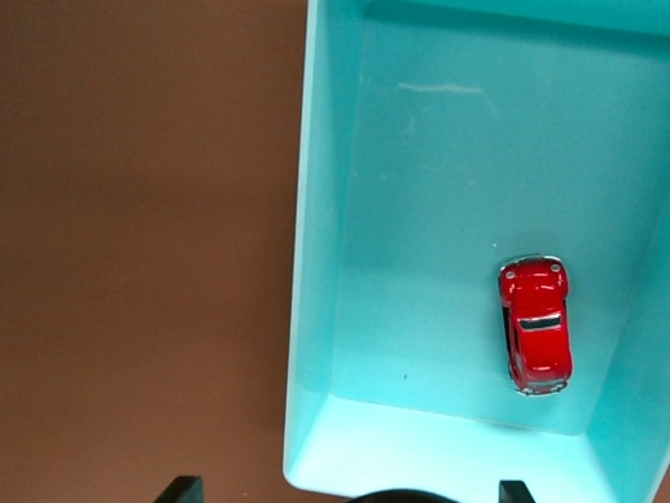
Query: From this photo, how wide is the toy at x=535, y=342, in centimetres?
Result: 4.3 cm
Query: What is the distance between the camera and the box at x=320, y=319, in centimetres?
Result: 35.4 cm
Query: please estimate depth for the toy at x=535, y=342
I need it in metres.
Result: 0.361 m
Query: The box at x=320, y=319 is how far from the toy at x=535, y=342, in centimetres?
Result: 15.5 cm
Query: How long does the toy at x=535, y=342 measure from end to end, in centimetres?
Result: 10.6 cm
